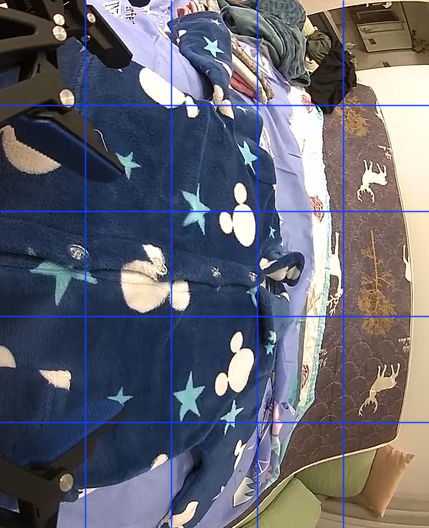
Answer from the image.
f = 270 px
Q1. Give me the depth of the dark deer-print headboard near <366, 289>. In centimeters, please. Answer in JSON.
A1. {"value_cm": 103.1}

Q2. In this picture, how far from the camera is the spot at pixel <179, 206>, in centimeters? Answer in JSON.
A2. {"value_cm": 27.4}

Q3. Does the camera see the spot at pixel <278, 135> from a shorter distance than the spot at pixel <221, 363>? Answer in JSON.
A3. {"value": false}

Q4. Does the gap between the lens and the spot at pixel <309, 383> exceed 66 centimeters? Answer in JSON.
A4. {"value": true}

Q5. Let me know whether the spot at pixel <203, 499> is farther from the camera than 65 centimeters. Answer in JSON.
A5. {"value": false}

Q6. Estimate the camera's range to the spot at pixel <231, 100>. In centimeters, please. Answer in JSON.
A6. {"value_cm": 40.5}

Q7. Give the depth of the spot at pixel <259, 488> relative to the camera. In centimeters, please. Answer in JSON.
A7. {"value_cm": 45.1}

